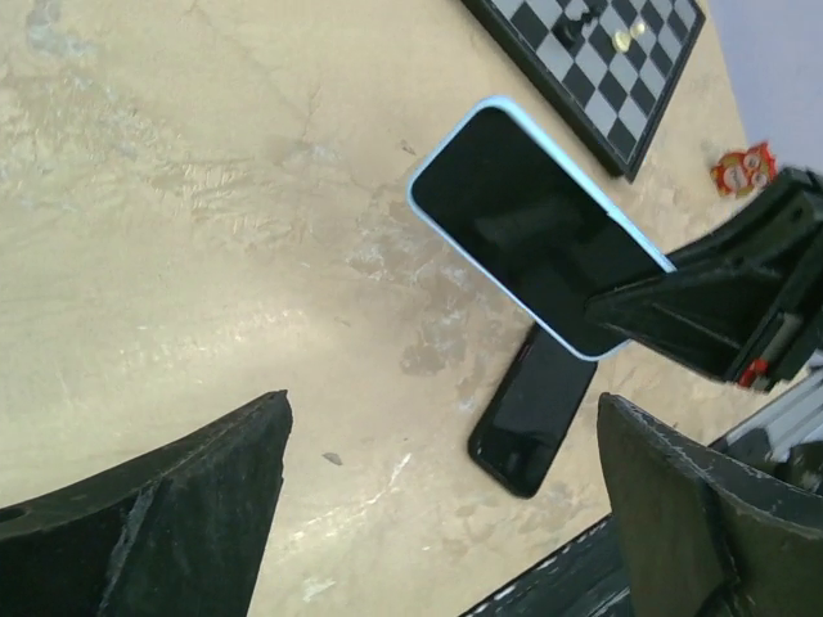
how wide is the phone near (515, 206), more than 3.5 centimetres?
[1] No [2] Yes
2

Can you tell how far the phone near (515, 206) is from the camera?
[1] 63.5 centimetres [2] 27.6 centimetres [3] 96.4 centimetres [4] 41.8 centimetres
2

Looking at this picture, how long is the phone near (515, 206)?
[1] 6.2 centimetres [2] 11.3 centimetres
2

